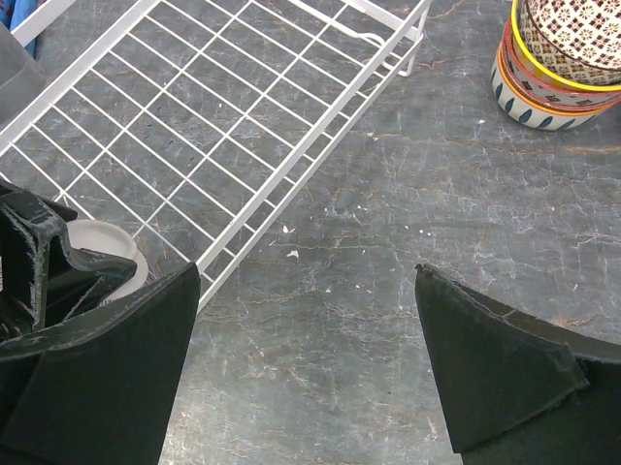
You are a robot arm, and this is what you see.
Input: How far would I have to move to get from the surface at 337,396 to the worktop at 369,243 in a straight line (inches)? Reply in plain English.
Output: The straight-line distance between the surface at 337,396 and the worktop at 369,243 is 5.3 in.
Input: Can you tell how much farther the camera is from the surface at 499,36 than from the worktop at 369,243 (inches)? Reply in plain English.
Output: The surface at 499,36 is more remote from the camera than the worktop at 369,243 by 2.2 in.
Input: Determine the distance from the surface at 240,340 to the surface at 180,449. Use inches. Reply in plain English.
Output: The straight-line distance between the surface at 240,340 and the surface at 180,449 is 3.8 in.
